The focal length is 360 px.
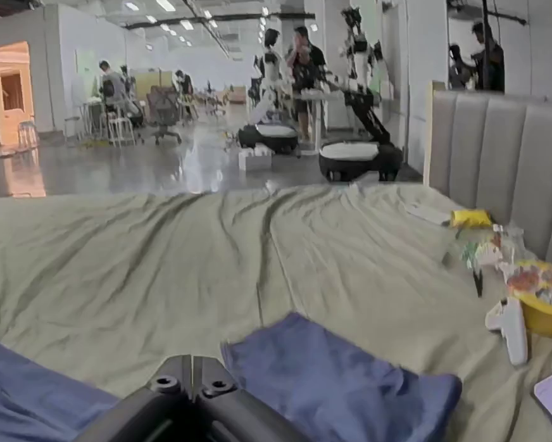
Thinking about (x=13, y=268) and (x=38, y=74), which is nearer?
(x=13, y=268)

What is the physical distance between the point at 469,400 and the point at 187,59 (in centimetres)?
765.7

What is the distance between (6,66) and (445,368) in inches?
344.53

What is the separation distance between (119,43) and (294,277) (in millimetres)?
7878

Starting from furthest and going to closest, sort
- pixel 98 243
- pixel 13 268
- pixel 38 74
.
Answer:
pixel 38 74 → pixel 98 243 → pixel 13 268

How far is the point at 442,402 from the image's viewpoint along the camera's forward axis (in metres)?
0.347

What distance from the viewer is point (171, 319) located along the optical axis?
1.758 ft

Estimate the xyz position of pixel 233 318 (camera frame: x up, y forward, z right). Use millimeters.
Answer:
(-154, 552, -64)

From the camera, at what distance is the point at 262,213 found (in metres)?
0.996

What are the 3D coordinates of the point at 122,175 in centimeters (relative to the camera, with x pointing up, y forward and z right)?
(51.2, 370.5, -169.2)

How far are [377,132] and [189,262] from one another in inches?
105.75

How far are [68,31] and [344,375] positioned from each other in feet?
26.203

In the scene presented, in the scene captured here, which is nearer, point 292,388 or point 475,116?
point 292,388

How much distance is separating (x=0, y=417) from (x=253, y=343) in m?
0.355

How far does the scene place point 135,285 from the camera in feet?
2.042

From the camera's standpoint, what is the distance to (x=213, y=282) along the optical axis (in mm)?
649

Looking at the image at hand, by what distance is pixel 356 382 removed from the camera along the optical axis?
0.417 meters

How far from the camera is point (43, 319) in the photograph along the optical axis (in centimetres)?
49.2

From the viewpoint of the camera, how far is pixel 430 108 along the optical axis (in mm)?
1199

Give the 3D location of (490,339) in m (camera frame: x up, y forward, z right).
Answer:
(-0.184, 0.497, 0.348)

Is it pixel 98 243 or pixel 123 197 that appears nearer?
pixel 98 243

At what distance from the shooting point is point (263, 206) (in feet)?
3.487

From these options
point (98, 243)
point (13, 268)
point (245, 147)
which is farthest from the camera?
point (245, 147)
